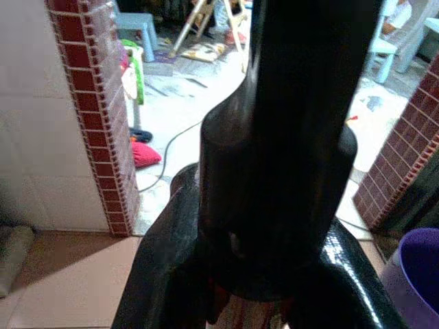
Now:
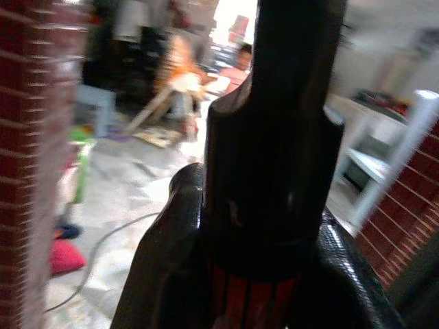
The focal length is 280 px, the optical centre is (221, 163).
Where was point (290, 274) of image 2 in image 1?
on the gripper
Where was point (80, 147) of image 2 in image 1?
[130, 51]
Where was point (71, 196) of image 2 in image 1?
[134, 95]
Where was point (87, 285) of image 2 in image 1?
[166, 174]
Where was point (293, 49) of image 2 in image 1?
on the gripper
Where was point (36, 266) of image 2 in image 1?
[119, 137]
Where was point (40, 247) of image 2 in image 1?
[117, 119]
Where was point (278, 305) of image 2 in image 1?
on the gripper
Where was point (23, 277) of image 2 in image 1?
[111, 141]
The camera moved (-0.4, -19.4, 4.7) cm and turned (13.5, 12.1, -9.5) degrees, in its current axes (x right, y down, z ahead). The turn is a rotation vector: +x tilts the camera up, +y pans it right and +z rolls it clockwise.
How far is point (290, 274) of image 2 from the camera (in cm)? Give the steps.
In image 1: it moves with the camera, so can't triangulate
Depth by eye ≈ 5.8 cm
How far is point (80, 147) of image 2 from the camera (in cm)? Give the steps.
In image 1: (130, 51)
Lens distortion: small
With the camera's turn undone = (130, 51) rotated by (-13.5, -12.1, 9.5) degrees = (84, 98)
Shift in y = 98 − 147 = -49 px
Pixels from centre = 98 − 163 = -65 px
Depth = (focal length × move down − pixels from centre × move ahead) / shift = (280 × (-19.4) − (-65) × 4.7) / (-49) = (-5432 − (-305.5)) / (-49) = -5126.5 / (-49) = 104.6 cm
